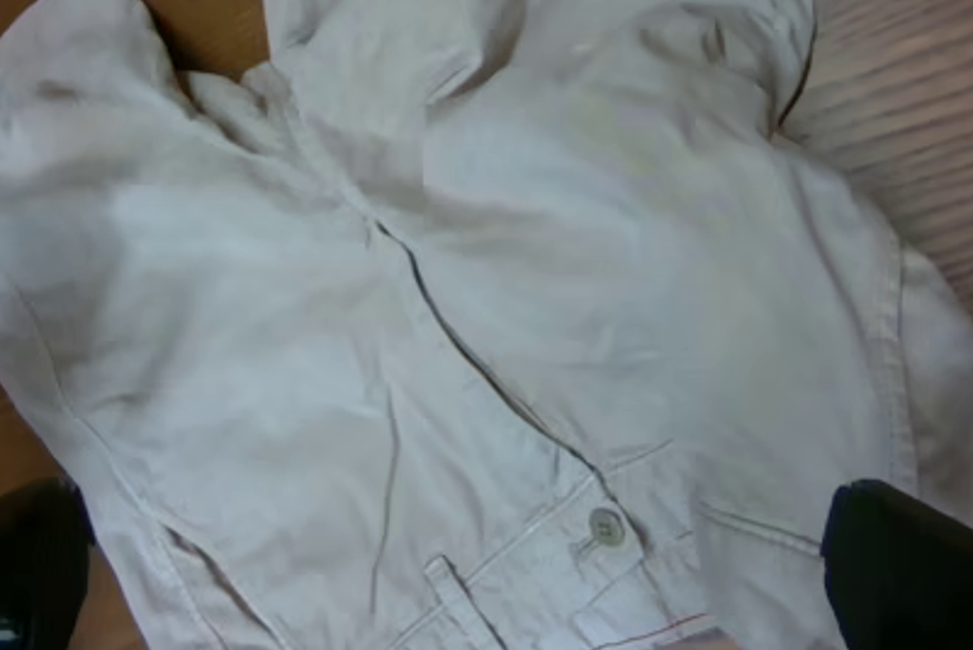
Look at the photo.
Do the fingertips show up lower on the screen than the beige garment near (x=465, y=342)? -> yes
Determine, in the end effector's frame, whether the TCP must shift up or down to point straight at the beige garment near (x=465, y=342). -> down
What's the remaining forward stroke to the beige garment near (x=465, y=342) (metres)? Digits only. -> 0.254
